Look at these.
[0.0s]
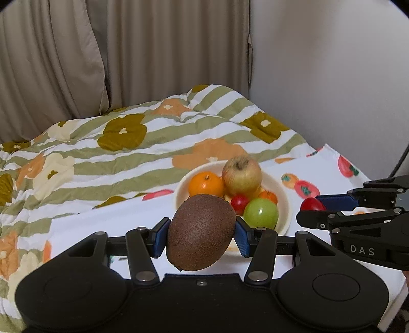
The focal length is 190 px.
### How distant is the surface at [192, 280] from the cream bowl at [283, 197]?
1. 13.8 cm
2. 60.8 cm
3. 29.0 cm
3

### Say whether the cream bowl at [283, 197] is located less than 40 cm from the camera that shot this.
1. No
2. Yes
2

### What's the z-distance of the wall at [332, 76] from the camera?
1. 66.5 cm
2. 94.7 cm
1

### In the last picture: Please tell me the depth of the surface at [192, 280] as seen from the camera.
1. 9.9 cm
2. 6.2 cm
2

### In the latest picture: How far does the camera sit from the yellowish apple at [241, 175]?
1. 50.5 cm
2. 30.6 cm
2

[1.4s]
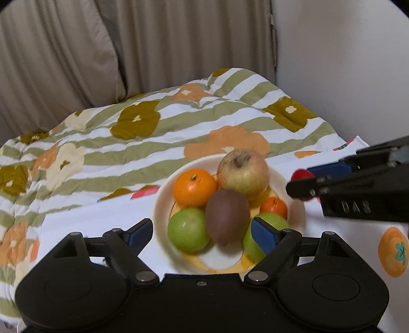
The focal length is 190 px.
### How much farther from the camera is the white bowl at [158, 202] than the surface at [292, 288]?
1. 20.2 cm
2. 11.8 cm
1

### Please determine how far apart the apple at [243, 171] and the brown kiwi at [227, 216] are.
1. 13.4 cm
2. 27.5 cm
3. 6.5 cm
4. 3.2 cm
3

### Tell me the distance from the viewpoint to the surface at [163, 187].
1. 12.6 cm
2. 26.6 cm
2

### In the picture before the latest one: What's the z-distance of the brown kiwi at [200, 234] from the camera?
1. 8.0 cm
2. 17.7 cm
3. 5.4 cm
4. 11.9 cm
4

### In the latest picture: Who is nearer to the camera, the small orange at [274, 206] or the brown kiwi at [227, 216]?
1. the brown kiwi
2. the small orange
1

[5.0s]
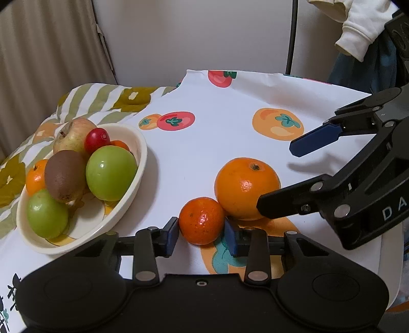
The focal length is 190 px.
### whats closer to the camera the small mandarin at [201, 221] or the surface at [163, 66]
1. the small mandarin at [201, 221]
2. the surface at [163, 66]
1

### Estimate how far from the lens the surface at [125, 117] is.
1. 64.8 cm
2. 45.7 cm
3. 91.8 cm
1

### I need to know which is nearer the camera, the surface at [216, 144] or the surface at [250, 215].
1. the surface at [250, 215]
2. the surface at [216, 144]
1

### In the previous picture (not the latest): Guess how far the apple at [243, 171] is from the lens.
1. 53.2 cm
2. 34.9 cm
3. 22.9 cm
3

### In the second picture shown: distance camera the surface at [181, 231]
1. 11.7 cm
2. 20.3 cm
2

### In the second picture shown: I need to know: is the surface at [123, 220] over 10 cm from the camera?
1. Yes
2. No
1

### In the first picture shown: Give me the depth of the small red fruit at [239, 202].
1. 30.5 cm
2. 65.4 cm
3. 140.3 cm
1

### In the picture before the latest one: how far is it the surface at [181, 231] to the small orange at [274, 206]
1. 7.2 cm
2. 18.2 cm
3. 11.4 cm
3

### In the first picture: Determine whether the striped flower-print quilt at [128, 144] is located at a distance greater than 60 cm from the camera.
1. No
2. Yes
2

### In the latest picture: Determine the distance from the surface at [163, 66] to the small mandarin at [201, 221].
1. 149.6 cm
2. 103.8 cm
2

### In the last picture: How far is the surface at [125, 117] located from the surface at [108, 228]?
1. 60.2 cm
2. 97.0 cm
1

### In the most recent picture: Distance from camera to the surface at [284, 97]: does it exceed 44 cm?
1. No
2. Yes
1

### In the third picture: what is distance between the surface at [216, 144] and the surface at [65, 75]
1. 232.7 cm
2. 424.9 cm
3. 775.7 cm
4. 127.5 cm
4

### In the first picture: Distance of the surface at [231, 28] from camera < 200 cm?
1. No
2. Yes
2

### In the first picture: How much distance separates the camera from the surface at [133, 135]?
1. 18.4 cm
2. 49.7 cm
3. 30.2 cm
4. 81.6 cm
4

